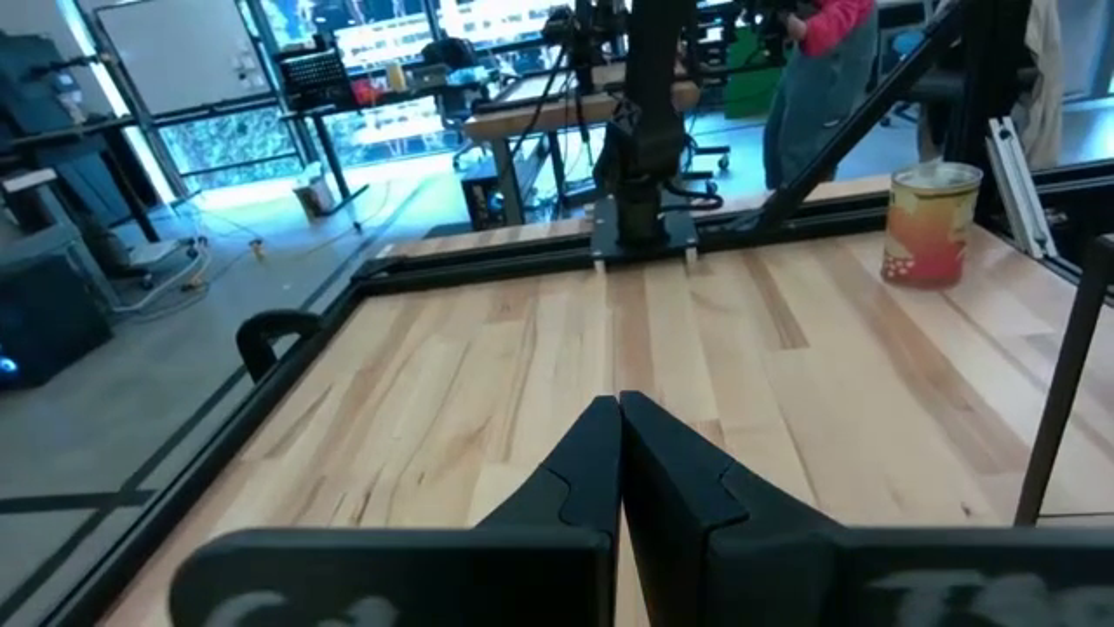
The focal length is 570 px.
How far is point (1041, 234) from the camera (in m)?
0.528
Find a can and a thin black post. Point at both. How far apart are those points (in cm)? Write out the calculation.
Can: pixel (933, 188), depth ≈ 46.5 cm
Thin black post: pixel (1069, 377), depth ≈ 21.2 cm
Offset across the image ≈ 17.5 cm
Depth offset = 46.5 - 21.2 = 25.3 cm
Straight-line distance = sqrt(offset across the image^2 + depth offset^2) = sqrt(17.5^2 + 25.3^2) = 30.8 cm
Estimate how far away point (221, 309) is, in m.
2.946
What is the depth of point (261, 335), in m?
0.613
